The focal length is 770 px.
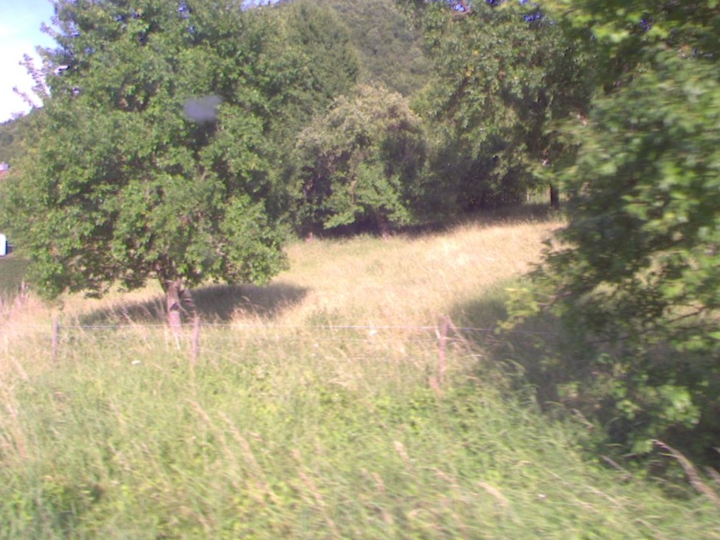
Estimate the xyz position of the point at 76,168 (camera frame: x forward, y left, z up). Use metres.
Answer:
(13.39, 4.83, 1.66)

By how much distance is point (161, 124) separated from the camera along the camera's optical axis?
14358 mm

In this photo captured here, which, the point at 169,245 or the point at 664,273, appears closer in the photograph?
the point at 664,273

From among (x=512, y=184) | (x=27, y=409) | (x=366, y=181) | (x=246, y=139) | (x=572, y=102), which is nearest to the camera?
(x=27, y=409)

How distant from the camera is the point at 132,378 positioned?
797cm

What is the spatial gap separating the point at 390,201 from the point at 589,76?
29756mm

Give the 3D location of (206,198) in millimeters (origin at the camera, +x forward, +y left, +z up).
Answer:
(13874, 2725, 1233)

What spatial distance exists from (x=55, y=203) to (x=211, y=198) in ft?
10.1

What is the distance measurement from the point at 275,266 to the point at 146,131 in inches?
132

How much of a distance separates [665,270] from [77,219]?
11265 millimetres

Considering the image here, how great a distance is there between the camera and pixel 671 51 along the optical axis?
3.92 metres

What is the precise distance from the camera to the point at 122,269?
1735 centimetres

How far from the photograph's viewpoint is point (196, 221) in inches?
553

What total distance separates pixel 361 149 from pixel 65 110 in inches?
960

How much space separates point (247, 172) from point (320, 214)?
1220 inches

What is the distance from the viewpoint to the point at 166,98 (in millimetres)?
14712

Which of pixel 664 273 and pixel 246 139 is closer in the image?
pixel 664 273

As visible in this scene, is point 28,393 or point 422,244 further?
point 422,244

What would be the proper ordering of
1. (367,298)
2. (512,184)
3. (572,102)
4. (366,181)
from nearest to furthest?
(367,298)
(572,102)
(366,181)
(512,184)

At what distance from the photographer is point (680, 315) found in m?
6.00

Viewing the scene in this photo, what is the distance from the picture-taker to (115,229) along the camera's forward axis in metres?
15.4

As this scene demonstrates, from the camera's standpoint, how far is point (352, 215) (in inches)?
1474

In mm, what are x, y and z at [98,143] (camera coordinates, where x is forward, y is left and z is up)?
(13990, 4666, 2162)
